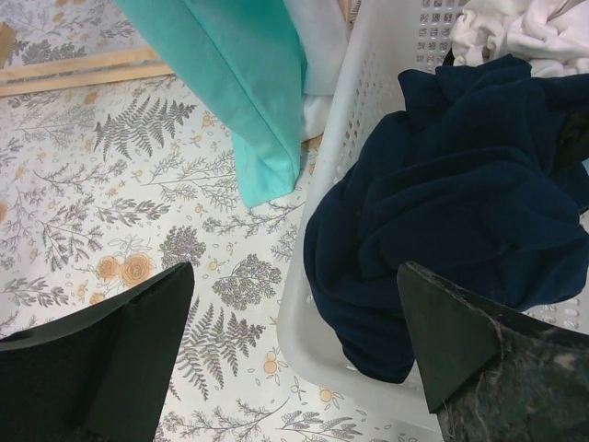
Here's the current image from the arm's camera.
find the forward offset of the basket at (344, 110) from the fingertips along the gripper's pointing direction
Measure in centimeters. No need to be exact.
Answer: 18 cm.
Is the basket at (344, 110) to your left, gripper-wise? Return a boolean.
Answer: False
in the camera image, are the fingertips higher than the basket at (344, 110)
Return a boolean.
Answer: False.
